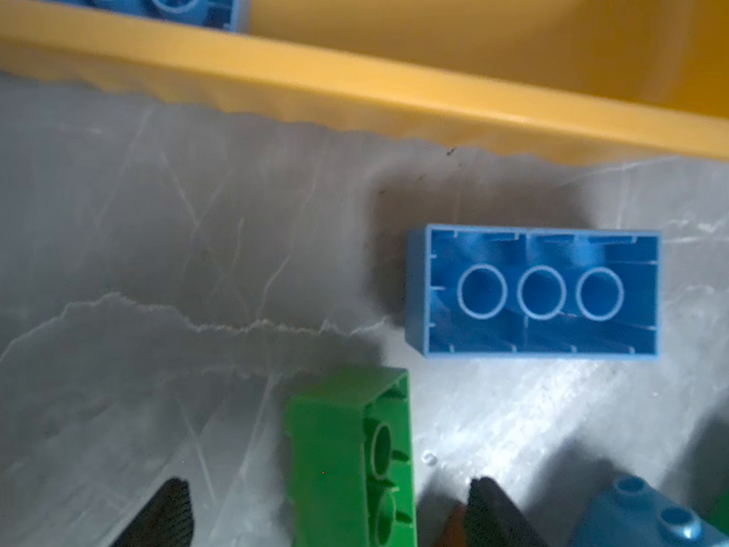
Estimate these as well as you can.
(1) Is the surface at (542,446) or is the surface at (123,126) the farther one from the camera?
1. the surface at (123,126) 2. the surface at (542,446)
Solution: 2
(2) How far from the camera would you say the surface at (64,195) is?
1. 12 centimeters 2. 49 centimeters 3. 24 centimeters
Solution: 1
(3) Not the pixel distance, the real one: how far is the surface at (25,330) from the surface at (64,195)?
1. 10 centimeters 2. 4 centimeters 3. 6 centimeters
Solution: 2
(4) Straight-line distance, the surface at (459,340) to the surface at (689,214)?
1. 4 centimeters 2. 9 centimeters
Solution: 2
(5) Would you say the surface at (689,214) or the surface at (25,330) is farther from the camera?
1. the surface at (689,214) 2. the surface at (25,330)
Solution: 1
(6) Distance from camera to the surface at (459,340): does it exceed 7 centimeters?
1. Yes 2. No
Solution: 1
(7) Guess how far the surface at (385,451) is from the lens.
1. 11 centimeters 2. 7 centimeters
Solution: 1
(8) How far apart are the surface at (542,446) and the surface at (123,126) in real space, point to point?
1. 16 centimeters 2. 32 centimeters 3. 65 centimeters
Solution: 1
